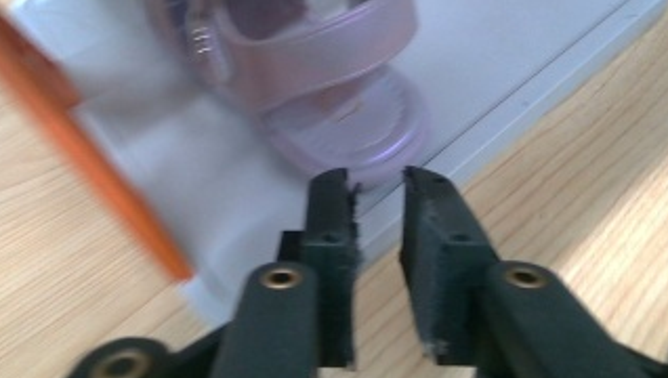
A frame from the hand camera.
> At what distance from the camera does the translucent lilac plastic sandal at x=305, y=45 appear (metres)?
Looks like 0.126 meters.
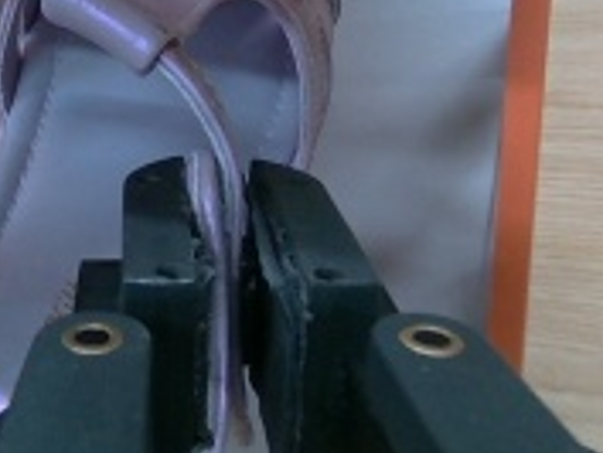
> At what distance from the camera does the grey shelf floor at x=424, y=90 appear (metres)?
Looks like 0.242 meters.
